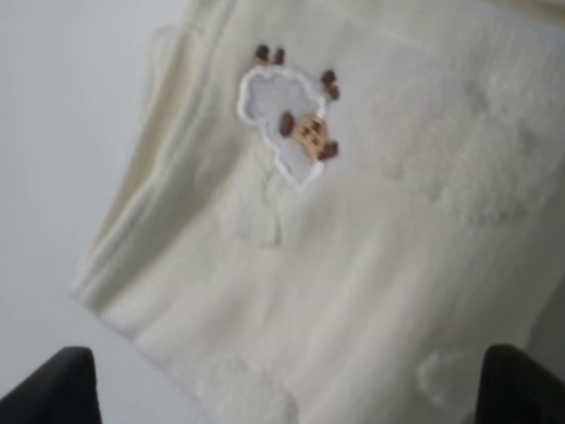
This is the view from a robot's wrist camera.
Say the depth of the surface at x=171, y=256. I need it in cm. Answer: The surface at x=171, y=256 sits about 19.0 cm away.
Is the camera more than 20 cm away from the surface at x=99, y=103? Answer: Yes.
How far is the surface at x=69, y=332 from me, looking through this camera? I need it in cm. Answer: Looks like 32.2 cm.
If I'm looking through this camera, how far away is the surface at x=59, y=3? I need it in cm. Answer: Approximately 31.9 cm.
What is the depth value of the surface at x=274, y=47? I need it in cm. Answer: Close to 16.6 cm.
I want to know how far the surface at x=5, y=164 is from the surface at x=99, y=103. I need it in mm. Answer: Straight line: 105 mm.
